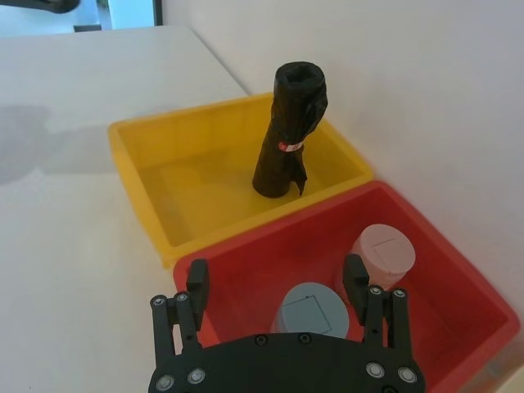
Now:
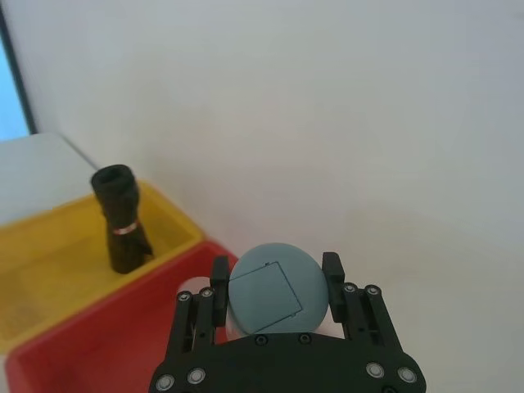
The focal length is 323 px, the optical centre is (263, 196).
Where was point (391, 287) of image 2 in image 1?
out of view
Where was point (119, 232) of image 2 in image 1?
[286, 148]
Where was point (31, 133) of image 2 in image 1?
[158, 23]
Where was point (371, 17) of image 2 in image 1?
out of view
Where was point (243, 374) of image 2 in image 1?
on the gripper
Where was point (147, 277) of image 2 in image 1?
[315, 210]
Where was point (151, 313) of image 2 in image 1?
[300, 249]
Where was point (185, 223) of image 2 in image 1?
[351, 153]
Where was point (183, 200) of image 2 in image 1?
[353, 125]
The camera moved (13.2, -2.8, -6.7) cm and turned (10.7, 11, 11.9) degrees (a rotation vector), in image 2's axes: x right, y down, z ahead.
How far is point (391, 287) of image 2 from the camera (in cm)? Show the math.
In image 1: out of view, so can't triangulate
Estimated depth ≈ 27.6 cm
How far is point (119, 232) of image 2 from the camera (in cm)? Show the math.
In image 1: (286, 148)
Lens distortion: small
Corrected for the turn = (286, 148) rotated by (-10.7, -11, -11.9) degrees = (220, 211)
Parallax in x = 220 - 119 = 101 px
Pixels from centre = 220 - 263 = -43 px
Depth = (focal length × move right - pixels from centre × move ahead) / parallax = (323 × 13.2 - (-43) × (-6.7)) / 101 = (4263.6 - 288.1) / 101 = 3975.5 / 101 = 39.4 cm
